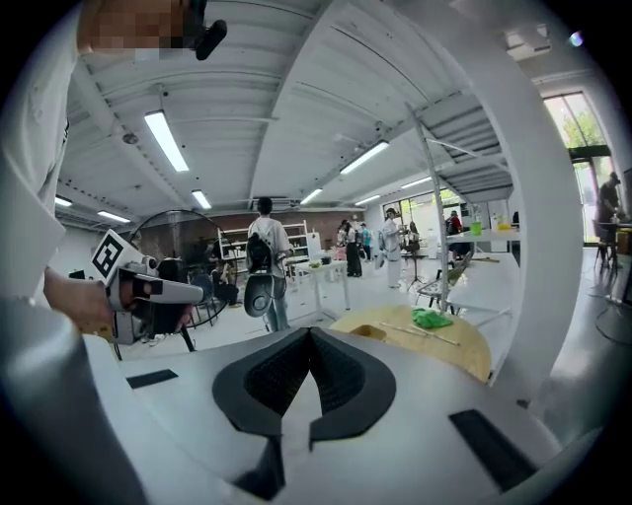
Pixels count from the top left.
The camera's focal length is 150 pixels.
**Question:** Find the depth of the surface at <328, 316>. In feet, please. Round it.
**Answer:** Approx. 7 ft.

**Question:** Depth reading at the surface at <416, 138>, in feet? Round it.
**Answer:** Approx. 7 ft.

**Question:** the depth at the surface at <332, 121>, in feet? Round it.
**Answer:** Approx. 6 ft.

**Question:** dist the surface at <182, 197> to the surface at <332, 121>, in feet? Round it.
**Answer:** Approx. 13 ft.

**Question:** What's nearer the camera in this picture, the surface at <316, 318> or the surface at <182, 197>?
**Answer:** The surface at <316, 318>.

